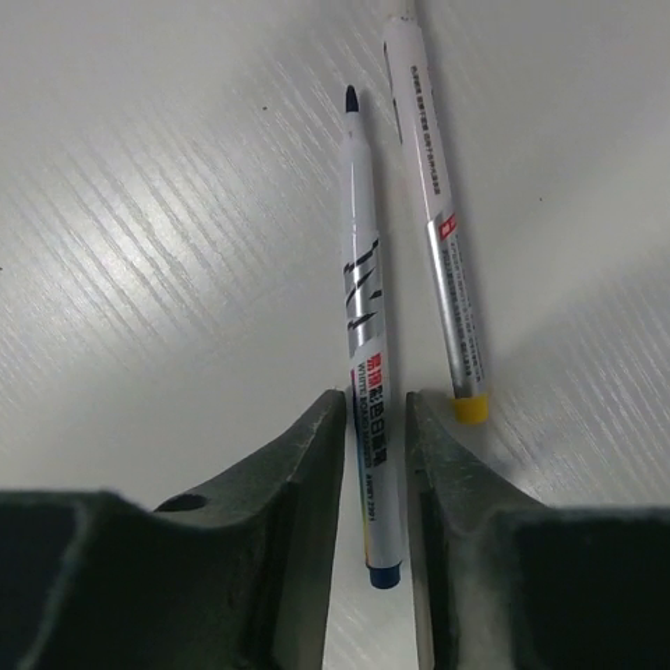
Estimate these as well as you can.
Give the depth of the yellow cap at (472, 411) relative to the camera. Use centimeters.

Approximately 14.4 cm.

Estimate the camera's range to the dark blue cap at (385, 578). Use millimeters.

It's about 159 mm away.

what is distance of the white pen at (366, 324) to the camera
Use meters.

It's about 0.142 m away.

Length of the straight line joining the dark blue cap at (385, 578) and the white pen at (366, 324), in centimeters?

It comes to 7.6 cm.

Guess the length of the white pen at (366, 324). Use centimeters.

It's 13.8 cm long.

